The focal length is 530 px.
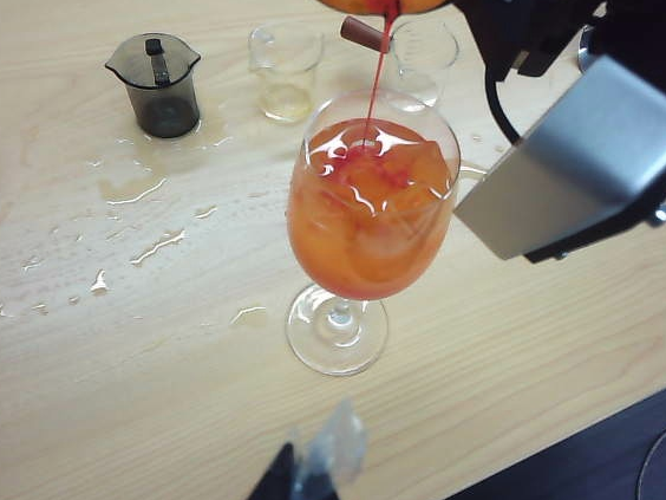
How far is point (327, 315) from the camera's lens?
0.388m

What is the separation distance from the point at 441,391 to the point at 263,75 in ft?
0.977

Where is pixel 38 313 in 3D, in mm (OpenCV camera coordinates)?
(-201, 44, 375)

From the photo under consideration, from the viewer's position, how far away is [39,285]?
0.385 m

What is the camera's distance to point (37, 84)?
47.0cm

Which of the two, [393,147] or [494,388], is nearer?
[393,147]

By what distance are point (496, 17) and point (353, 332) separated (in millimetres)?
256

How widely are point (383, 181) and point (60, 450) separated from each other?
0.265 metres

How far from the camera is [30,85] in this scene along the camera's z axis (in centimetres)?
46.9

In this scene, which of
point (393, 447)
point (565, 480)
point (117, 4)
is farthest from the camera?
point (565, 480)

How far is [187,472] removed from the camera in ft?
1.099

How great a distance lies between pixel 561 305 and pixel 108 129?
392 millimetres

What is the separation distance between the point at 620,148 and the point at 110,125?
0.436m

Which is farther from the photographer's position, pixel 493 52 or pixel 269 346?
pixel 269 346

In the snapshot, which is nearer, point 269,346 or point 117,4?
point 269,346

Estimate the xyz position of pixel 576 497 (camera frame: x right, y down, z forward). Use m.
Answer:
(0.491, 0.497, 1.069)

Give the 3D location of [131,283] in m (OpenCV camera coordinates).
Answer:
(-0.144, 0.024, 0.391)

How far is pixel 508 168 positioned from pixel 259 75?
400mm

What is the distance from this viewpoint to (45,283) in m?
0.386

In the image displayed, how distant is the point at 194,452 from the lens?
0.341 m

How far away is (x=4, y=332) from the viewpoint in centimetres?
36.7

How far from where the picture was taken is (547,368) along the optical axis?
0.383 meters

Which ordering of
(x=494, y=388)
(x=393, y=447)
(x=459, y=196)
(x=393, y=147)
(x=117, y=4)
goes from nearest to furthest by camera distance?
(x=393, y=147), (x=393, y=447), (x=494, y=388), (x=459, y=196), (x=117, y=4)
